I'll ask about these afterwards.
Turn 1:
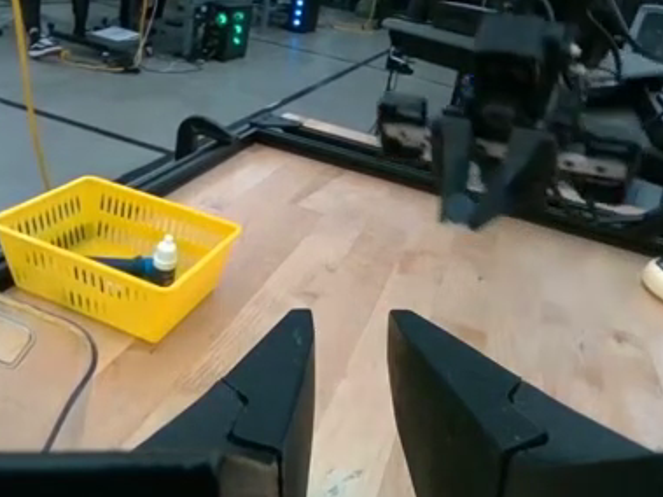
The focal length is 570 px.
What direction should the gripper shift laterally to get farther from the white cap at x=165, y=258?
right
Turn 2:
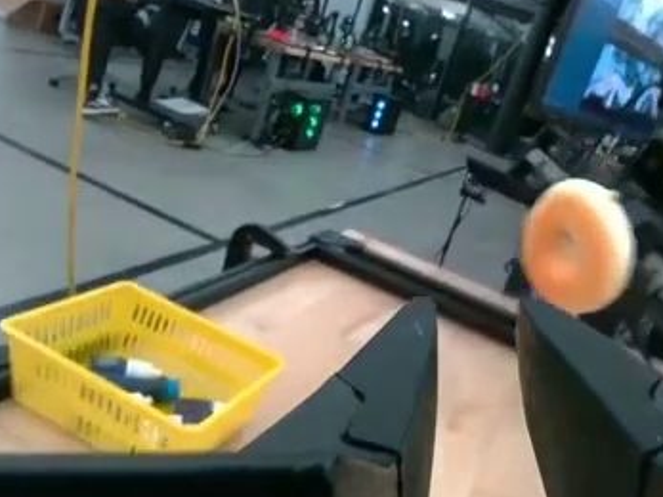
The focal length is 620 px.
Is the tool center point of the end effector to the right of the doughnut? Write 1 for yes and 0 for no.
0
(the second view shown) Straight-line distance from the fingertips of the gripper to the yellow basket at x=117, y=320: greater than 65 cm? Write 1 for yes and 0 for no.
0
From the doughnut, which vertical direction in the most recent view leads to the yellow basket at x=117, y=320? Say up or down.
down
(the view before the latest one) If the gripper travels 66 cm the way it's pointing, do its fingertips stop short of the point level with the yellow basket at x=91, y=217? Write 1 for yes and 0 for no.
0
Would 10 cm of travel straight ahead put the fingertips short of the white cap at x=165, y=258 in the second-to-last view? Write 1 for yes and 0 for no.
1
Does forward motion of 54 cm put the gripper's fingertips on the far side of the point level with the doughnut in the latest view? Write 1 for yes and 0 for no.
1
